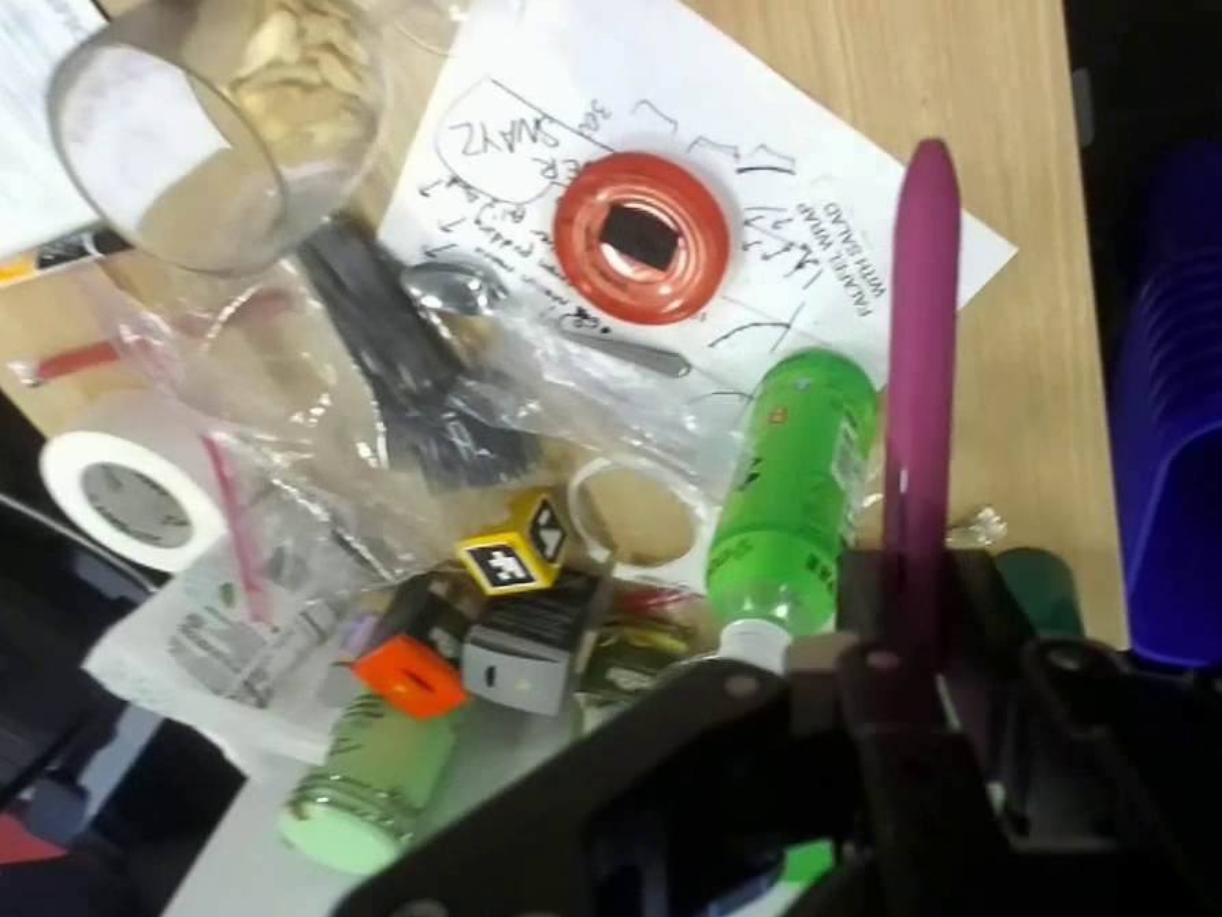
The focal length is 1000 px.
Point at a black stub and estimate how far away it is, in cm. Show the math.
Position in the image: (631, 230)
Endpoints: (605, 217), (674, 252)
Size in the image = √((674 - 605)² + (252 - 217)²) = 77 px
True size ≈ 4.1 cm
Depth = focal length · true size / size in the image = 1000 · 4.1 / 77 = 53.2 cm
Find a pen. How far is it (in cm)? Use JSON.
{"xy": [23, 264], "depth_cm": 64.2}
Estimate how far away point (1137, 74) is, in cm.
123.0
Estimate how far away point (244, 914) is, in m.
0.72
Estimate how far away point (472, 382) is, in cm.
60.9
